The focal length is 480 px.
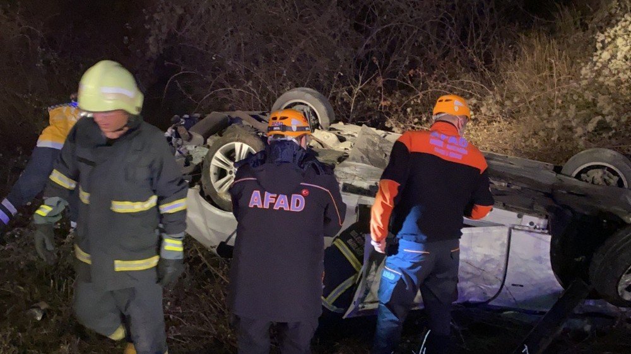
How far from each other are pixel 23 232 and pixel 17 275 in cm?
72

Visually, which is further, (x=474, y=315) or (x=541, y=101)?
(x=541, y=101)

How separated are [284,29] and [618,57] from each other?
5.12 metres

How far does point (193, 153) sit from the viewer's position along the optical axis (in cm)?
459

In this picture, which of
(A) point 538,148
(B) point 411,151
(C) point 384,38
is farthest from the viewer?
(C) point 384,38

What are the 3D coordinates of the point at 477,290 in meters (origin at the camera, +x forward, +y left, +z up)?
(3.34, -1.14, -0.79)

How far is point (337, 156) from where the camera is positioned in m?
4.06

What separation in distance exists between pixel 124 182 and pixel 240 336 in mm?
1009

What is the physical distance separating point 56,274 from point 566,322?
13.7 feet

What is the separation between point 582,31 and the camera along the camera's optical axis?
7.36 metres

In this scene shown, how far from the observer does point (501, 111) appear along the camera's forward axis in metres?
6.80

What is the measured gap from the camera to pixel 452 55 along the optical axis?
802cm

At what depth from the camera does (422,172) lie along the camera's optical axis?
9.50ft

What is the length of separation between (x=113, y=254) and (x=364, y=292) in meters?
1.70

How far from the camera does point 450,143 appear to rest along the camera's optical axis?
2.92 m

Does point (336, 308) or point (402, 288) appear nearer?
point (402, 288)

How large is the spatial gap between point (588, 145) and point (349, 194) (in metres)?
3.68

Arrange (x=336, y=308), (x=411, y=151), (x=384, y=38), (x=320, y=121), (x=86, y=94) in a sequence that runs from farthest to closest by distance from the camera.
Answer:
(x=384, y=38)
(x=320, y=121)
(x=336, y=308)
(x=411, y=151)
(x=86, y=94)

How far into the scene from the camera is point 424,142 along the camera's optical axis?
290 centimetres

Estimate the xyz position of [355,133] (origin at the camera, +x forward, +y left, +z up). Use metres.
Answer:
(4.88, -0.41, 0.44)

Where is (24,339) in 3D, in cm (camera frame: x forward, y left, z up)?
(346, 211, -118)

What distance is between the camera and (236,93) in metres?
8.06

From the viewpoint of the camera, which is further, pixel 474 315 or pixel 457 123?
pixel 474 315
